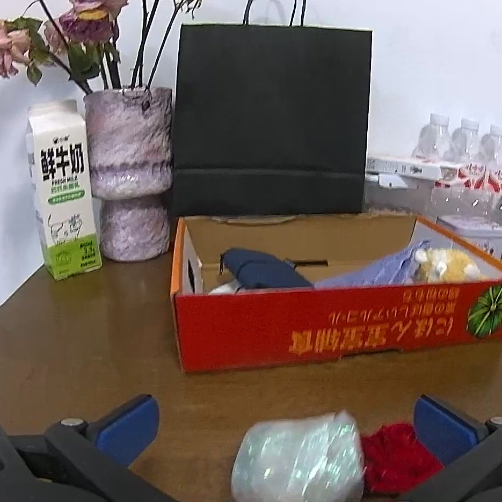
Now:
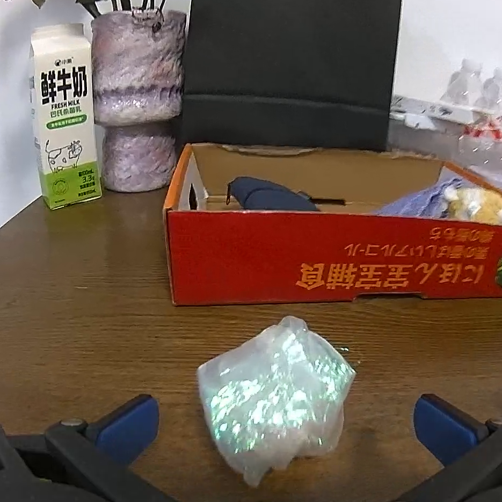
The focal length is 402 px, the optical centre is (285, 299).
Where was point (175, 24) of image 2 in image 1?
[163, 101]
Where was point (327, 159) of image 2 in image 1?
[309, 225]
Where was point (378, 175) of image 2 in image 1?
[356, 236]
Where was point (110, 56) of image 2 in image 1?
[104, 134]
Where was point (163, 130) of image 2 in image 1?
[156, 202]
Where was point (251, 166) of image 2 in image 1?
[239, 236]
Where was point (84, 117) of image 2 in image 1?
[82, 192]
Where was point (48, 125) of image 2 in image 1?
[49, 200]
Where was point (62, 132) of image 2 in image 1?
[63, 207]
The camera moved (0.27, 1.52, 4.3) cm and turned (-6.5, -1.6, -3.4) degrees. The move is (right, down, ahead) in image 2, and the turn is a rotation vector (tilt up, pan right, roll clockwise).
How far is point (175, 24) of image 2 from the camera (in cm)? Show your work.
Same point in image 1: (163, 101)
Lens distortion: too large to triangulate
Estimated depth: about 39.6 cm
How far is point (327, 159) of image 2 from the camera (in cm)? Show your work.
Same point in image 1: (309, 225)
Lens distortion: too large to triangulate
Estimated depth: about 45.9 cm
